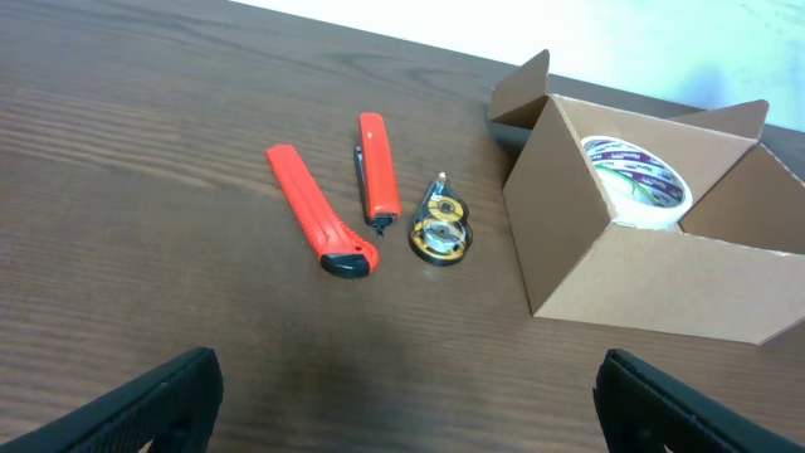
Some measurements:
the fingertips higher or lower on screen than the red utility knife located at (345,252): lower
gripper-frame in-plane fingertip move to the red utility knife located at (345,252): left 39 mm / down 60 mm
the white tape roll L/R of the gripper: right
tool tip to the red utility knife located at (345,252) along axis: 162 mm
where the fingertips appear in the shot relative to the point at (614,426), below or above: above
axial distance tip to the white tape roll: 217 mm
